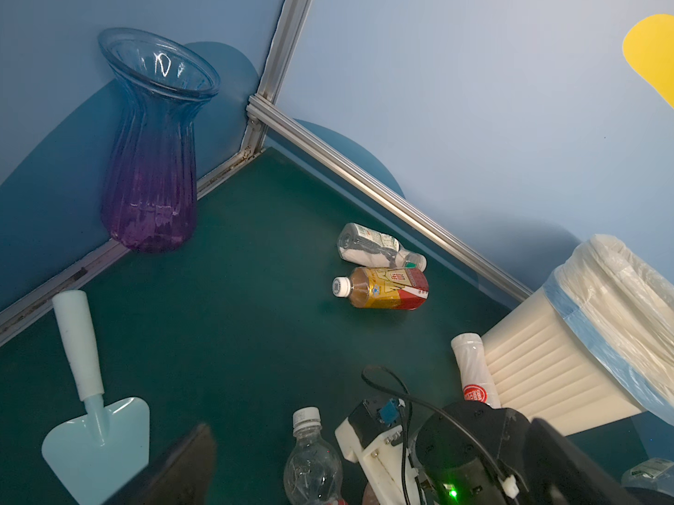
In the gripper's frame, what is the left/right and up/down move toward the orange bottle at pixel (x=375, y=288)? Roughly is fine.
2 cm to the right, 18 cm down
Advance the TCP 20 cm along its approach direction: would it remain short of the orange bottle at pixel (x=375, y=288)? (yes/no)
yes
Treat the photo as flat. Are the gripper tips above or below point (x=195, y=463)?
above
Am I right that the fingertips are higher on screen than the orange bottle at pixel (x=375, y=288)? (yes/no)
no
